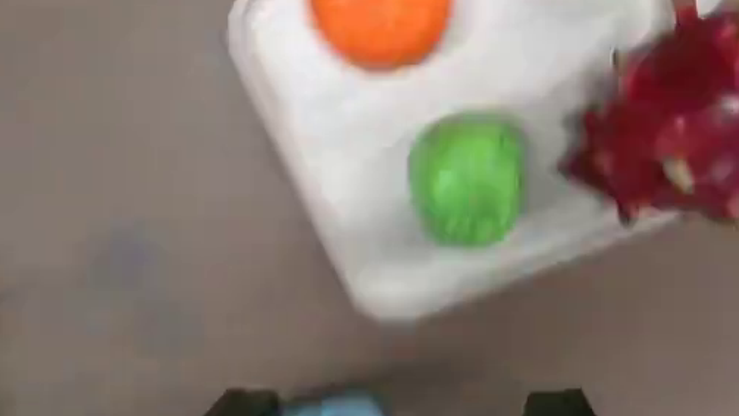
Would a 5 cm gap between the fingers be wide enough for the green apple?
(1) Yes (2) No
(2) No
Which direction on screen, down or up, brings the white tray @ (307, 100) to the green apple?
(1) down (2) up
(1) down
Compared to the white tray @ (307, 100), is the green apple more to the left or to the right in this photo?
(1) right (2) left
(1) right
